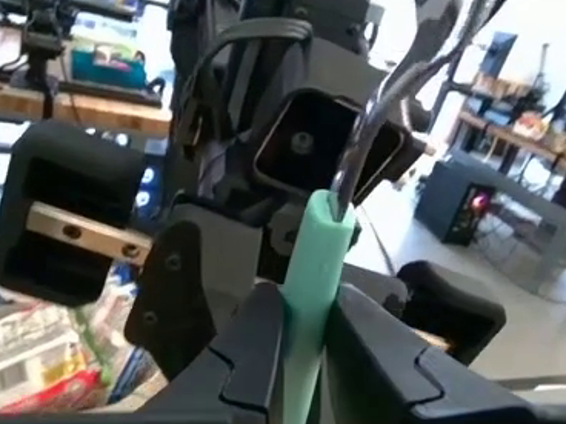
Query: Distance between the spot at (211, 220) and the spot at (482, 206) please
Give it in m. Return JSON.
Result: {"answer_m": 3.71}
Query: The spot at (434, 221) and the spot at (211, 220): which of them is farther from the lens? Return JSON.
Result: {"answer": "spot at (434, 221)"}
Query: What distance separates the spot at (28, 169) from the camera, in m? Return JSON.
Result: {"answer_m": 0.15}
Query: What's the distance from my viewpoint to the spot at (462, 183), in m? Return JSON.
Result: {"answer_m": 3.53}
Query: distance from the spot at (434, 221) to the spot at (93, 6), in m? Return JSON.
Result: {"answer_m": 2.63}
